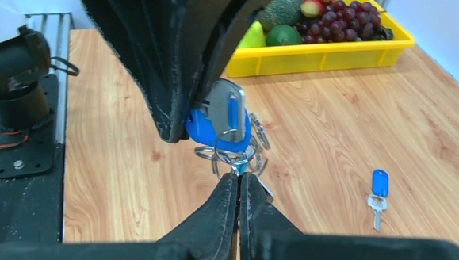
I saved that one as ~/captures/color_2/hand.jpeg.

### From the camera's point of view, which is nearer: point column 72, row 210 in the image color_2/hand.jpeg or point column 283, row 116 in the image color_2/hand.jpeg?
Looks like point column 72, row 210 in the image color_2/hand.jpeg.

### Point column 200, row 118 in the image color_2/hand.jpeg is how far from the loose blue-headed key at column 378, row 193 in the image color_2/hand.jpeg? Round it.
roughly 38 cm

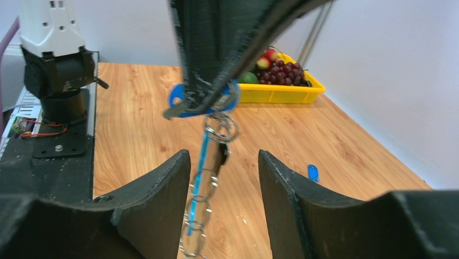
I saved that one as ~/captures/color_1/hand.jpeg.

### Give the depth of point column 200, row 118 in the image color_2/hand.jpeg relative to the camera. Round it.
It's roughly 15 cm from the lens.

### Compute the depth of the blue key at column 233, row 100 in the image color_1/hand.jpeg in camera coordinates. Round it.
Close to 13 cm.

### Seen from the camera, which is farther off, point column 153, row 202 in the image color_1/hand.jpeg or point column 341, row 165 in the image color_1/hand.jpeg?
It would be point column 341, row 165 in the image color_1/hand.jpeg.

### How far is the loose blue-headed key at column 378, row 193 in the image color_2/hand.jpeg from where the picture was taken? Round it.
45 cm or so.

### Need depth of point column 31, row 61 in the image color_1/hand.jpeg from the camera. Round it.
About 32 cm.

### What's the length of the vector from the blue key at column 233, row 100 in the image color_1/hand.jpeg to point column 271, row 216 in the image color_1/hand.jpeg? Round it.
approx 6 cm

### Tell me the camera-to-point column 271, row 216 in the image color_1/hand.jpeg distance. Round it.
11 cm, roughly.

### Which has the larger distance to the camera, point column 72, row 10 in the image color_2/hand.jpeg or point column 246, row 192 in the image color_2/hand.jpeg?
The farther one is point column 72, row 10 in the image color_2/hand.jpeg.

